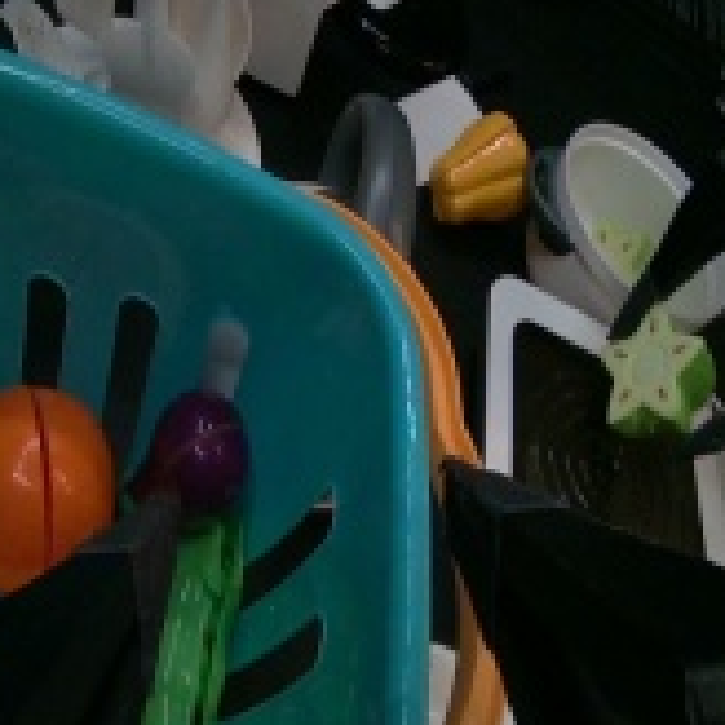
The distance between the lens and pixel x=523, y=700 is 0.12 meters.
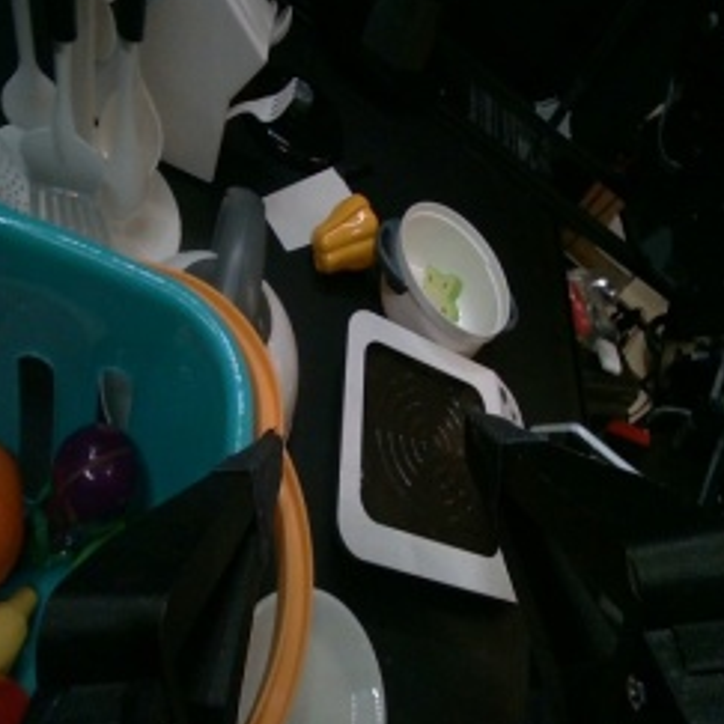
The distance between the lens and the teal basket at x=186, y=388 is 0.19 meters.
